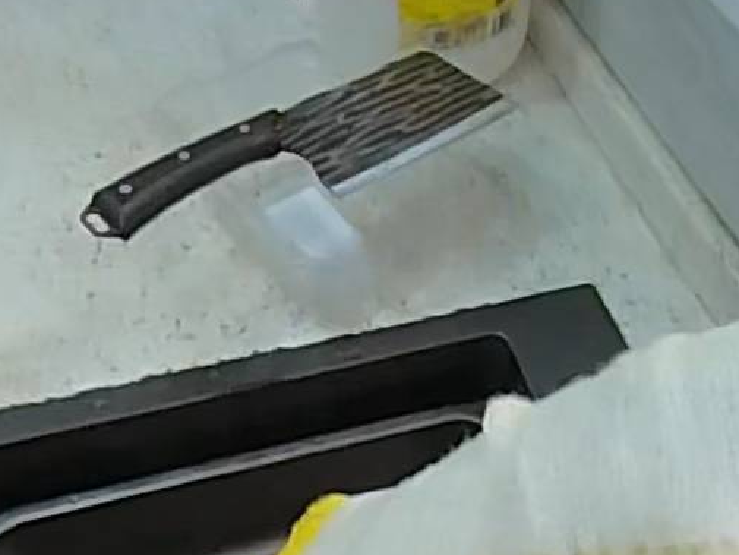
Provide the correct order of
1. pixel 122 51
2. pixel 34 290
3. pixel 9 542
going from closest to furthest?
pixel 9 542, pixel 34 290, pixel 122 51

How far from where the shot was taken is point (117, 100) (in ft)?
2.768

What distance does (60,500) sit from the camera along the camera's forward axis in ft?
2.033

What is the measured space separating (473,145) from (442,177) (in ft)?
0.107

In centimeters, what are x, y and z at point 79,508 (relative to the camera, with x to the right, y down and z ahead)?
(-17.3, 14.0, 62.3)

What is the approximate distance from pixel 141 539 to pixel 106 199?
0.222m

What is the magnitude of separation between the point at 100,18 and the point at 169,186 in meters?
0.435

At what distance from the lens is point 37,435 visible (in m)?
0.602

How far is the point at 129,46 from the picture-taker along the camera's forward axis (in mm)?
911

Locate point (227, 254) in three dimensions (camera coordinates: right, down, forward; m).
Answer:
(-0.098, -0.017, 0.706)

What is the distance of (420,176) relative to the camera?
26.36 inches

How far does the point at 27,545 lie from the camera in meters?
0.622

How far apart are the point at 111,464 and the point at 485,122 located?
32.2 cm

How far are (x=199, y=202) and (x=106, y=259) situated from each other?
0.075 metres

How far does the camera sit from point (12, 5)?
0.967 m

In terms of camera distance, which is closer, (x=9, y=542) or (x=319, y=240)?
(x=9, y=542)

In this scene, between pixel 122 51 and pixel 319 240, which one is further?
pixel 122 51

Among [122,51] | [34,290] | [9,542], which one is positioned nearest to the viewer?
[9,542]

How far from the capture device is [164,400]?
0.614m

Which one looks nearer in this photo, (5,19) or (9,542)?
(9,542)

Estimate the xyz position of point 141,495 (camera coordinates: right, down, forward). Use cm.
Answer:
(-13.8, 13.4, 62.6)

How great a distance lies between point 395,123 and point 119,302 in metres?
0.218

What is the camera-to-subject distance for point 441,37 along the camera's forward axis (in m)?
0.768
